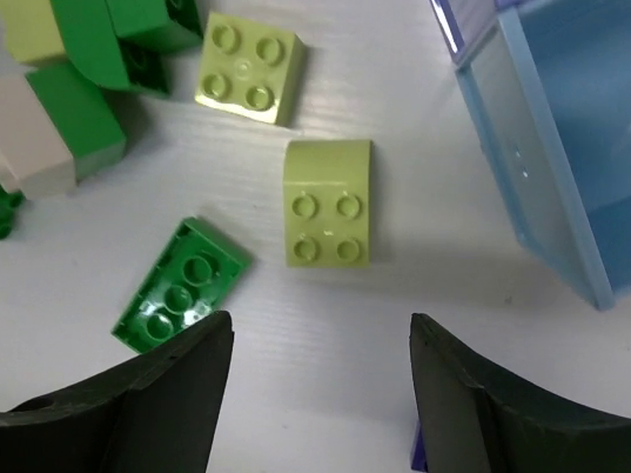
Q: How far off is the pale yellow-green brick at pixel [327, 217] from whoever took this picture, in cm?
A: 17.1 cm
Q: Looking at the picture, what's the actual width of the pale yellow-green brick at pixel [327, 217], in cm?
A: 3.1 cm
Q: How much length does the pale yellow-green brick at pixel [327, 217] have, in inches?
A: 1.9 in
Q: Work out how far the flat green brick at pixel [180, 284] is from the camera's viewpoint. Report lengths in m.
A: 0.196 m
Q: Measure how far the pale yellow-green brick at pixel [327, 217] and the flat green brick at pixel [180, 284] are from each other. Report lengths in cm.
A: 7.3 cm
